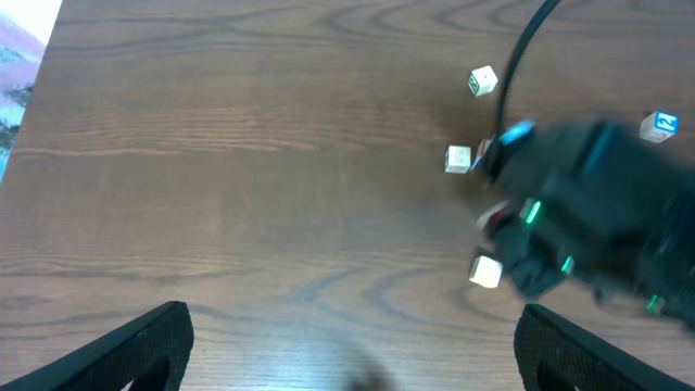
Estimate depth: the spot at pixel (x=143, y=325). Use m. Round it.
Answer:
Its depth is about 0.08 m.
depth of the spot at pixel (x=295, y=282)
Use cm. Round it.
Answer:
48 cm.
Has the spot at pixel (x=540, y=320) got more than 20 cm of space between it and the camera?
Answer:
No.
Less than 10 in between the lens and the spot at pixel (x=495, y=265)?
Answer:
No.
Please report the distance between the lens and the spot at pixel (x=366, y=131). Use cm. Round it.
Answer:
55 cm from the camera.
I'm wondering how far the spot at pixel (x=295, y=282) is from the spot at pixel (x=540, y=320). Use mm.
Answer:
Roughly 426 mm.
